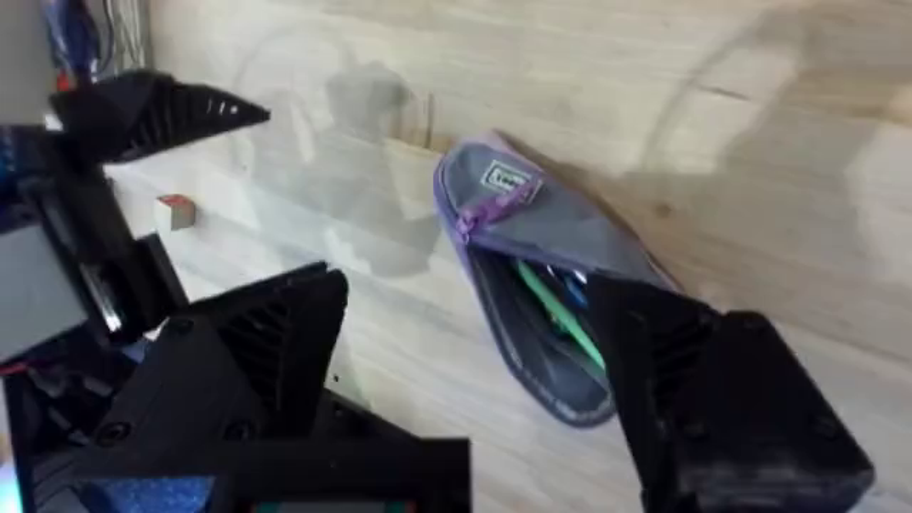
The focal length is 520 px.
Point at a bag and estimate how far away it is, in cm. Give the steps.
Position in the image: (533, 237)
Opposite edges: (489, 324), (601, 212)
Apparent span = √((601 - 489)² + (324 - 212)²) = 158 px
True span ≈ 10.6 cm
Distance = focal length × true span / apparent span = 520 × 10.6 / 158 = 34.9 cm
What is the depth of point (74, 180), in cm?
27.1
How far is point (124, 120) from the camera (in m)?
0.274
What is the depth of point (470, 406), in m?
0.492
